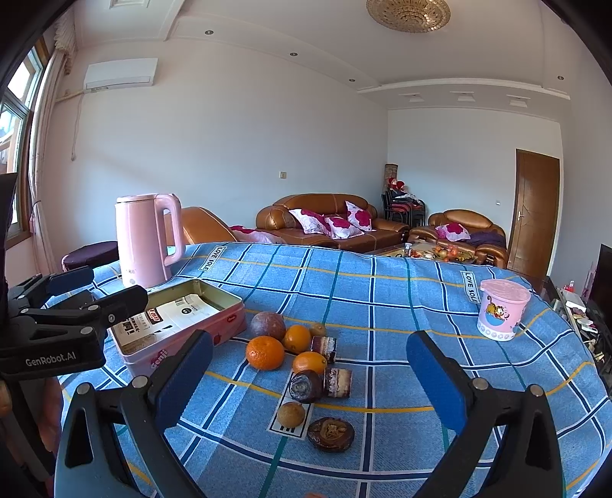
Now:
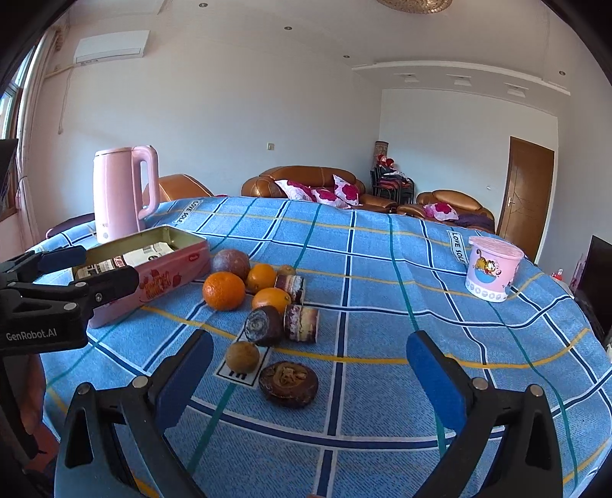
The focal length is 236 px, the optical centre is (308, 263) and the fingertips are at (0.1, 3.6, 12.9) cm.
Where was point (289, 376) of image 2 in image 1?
[333, 431]
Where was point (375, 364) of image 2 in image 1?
[398, 413]
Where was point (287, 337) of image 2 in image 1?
[326, 395]
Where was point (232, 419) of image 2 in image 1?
[287, 465]
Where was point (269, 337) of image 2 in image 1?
[312, 397]
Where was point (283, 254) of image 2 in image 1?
[311, 307]
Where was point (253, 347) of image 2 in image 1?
[300, 407]
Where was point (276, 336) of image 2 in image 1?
[317, 395]
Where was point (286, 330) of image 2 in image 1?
[325, 390]
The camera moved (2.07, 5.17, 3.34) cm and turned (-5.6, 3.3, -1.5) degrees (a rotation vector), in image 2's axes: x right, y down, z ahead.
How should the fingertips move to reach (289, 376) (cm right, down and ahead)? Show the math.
Match in image 1: (333, 431)
Lens distortion: too large to triangulate
Depth by eye ≈ 14.3 cm
Right of the camera ≈ -1.3 cm
Down from the camera ≈ 7.5 cm
Offset = (right, down, depth) − fingertips = (-1.3, 7.5, 14.3) − (0.1, 3.6, 12.9) = (-1.4, 3.9, 1.4) cm
If I closed now, would that point be between the fingertips? no
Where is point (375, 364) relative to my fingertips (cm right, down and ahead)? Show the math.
Match in image 1: (398, 413)
Lens distortion: too large to triangulate
Depth by eye ≈ 18.2 cm
Right of the camera ≈ 5.7 cm
Down from the camera ≈ 8.6 cm
Offset = (right, down, depth) − fingertips = (5.7, 8.6, 18.2) − (0.1, 3.6, 12.9) = (5.6, 5.0, 5.3) cm
If I closed now, would that point be between the fingertips? no
